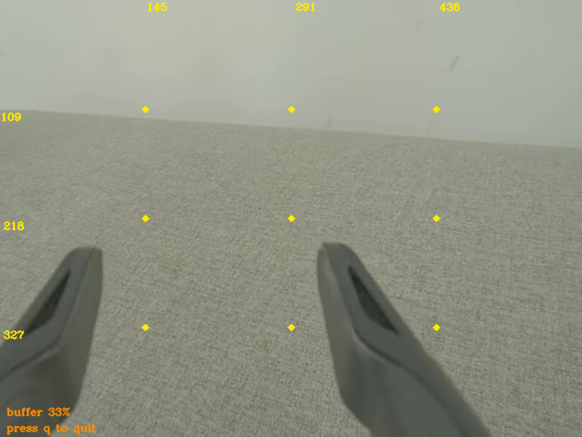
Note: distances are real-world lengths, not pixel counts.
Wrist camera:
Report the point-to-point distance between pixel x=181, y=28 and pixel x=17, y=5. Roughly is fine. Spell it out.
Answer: nine inches
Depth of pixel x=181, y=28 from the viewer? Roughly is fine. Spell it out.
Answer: twenty-four inches
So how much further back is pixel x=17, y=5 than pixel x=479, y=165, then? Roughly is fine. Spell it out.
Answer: twelve inches
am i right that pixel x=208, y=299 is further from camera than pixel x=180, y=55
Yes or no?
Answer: no
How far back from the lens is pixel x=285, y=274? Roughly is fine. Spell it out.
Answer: ten inches
